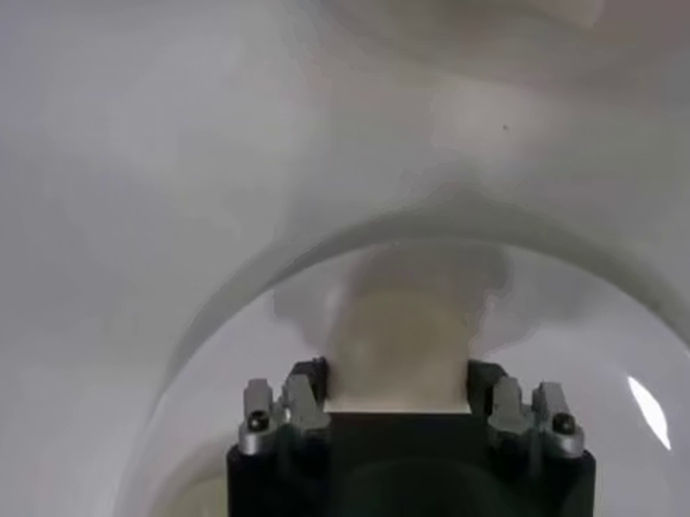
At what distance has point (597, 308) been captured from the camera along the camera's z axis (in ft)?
0.72

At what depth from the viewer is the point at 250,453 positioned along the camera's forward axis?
143 mm

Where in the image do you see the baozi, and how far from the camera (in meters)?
[404,323], 0.236 meters

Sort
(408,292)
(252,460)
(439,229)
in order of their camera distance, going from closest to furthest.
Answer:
1. (252,460)
2. (408,292)
3. (439,229)

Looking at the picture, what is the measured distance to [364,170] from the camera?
249 millimetres

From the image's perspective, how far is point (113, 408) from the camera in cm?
25.0

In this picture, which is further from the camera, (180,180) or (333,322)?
(180,180)

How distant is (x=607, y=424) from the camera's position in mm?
227

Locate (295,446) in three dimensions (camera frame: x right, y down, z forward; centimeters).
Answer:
(-1.5, 5.9, 14.7)

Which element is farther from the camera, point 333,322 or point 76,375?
point 76,375

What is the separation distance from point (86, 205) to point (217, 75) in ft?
0.33

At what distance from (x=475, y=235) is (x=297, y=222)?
94 millimetres

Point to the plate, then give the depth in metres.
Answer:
(243, 323), 0.222 metres

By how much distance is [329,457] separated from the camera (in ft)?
0.47

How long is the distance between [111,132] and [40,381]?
13.8 centimetres

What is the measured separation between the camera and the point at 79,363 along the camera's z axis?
25.3 cm

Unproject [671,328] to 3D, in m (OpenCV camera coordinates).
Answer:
(0.171, 0.036, 0.231)

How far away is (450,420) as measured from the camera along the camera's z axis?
161 millimetres

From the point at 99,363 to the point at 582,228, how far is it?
0.869 feet
